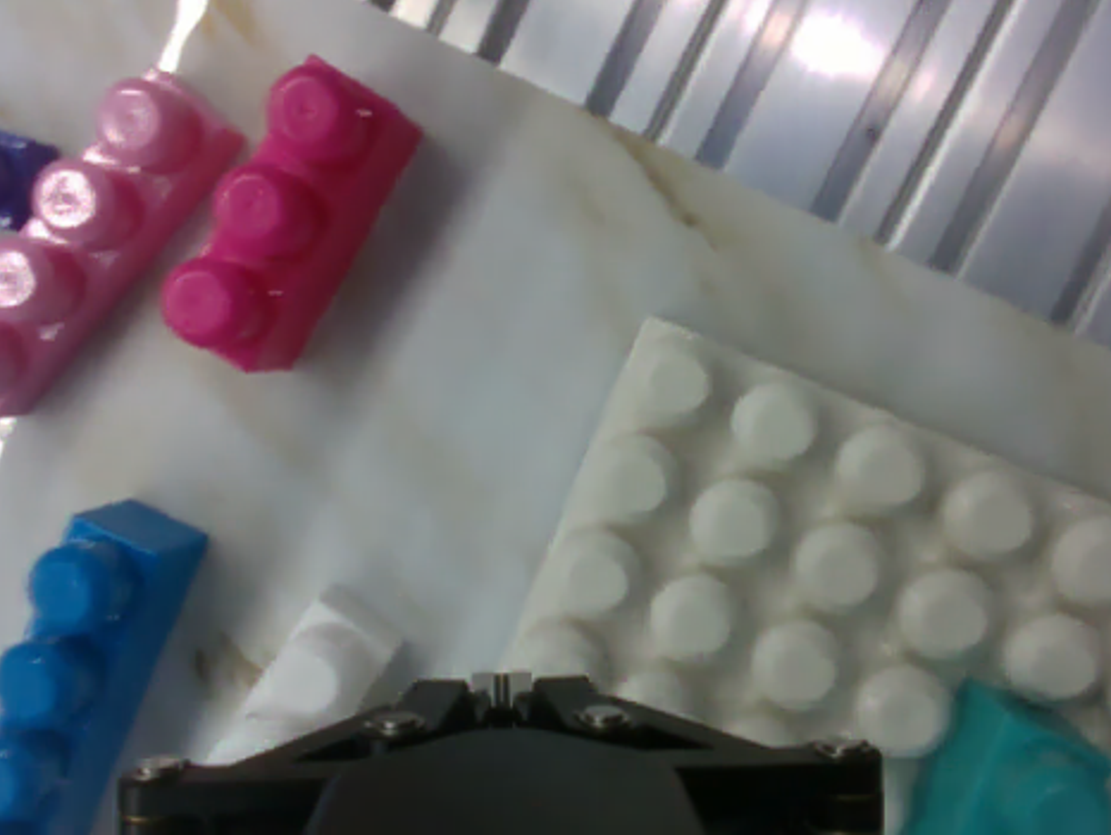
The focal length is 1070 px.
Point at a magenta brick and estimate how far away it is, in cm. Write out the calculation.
Location: (251, 294)
Edge pixels: (214, 351), (361, 86)
Apparent size = √((361 − 214)² + (351 − 86)²) = 303 px
Physical size ≈ 8.8 cm
Depth = focal length × physical size ÷ apparent size = 1070 × 8.8 ÷ 303 = 31.1 cm
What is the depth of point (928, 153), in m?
0.34
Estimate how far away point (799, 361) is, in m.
0.35
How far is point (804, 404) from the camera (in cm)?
30.9
